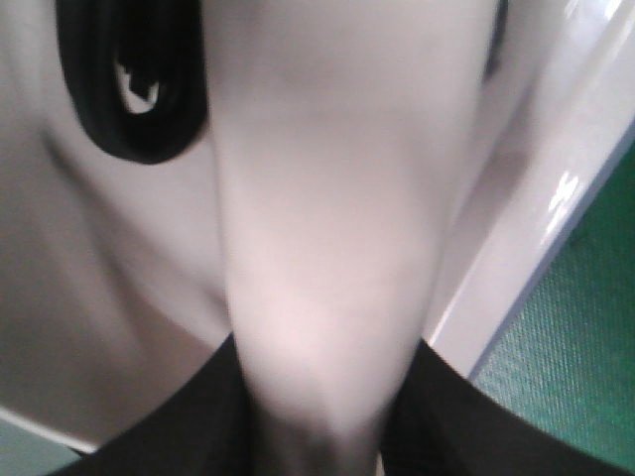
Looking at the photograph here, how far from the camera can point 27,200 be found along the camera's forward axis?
5.53 inches

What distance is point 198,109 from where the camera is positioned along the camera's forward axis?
12.3 cm

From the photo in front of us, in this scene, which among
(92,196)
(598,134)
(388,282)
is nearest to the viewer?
(388,282)

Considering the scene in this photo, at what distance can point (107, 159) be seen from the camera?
14.5 cm

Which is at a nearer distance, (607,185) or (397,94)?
(397,94)

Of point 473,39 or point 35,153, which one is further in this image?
point 35,153

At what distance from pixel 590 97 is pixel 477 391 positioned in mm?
88

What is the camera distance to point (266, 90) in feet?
0.237

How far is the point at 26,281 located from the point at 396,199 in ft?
0.352

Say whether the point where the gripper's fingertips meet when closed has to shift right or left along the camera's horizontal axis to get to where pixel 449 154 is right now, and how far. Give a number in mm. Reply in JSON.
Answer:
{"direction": "right", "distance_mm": 21}

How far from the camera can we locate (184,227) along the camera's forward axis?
6.03 inches

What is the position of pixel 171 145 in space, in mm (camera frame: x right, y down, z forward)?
(-37, -20, 126)

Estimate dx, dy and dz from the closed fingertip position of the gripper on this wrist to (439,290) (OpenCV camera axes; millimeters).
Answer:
(38, -9, 32)

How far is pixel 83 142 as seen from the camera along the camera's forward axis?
0.471ft

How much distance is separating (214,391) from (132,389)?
0.080 m

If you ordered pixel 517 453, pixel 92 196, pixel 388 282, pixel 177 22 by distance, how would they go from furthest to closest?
1. pixel 92 196
2. pixel 177 22
3. pixel 388 282
4. pixel 517 453

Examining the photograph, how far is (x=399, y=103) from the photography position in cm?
7.2

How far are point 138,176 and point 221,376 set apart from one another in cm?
8.2

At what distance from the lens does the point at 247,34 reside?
0.231ft

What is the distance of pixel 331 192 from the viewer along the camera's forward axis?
75mm

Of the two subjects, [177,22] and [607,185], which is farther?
[607,185]

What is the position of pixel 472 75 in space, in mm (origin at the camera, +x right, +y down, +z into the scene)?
(25, -23, 78)

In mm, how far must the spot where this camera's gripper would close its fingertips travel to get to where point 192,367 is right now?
64

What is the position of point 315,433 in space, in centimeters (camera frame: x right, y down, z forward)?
(0.0, 3.7, 8.6)

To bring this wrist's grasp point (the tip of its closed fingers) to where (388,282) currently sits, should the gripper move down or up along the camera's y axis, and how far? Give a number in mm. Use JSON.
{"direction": "up", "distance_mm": 20}

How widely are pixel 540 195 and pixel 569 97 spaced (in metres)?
0.028

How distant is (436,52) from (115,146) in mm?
77
